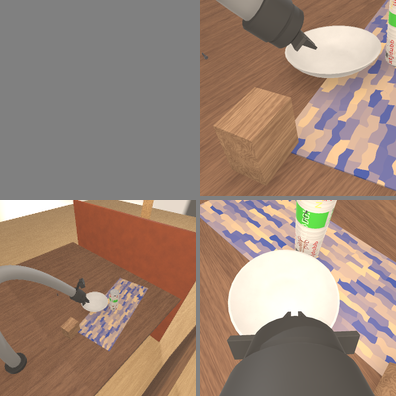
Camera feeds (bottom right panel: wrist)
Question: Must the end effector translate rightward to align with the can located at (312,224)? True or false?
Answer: true

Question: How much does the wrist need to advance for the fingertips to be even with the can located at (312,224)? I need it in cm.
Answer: 6.0

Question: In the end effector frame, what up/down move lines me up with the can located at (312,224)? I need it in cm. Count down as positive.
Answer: -10.6

